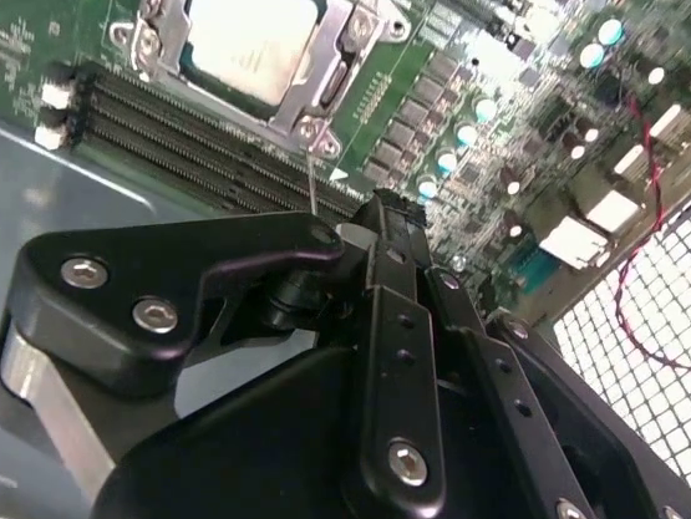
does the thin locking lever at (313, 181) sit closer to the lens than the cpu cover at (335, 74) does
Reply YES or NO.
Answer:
NO
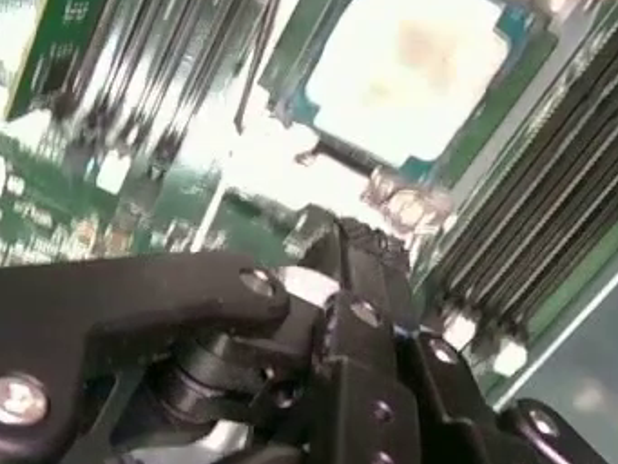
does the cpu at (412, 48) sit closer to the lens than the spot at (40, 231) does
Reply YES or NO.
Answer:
YES
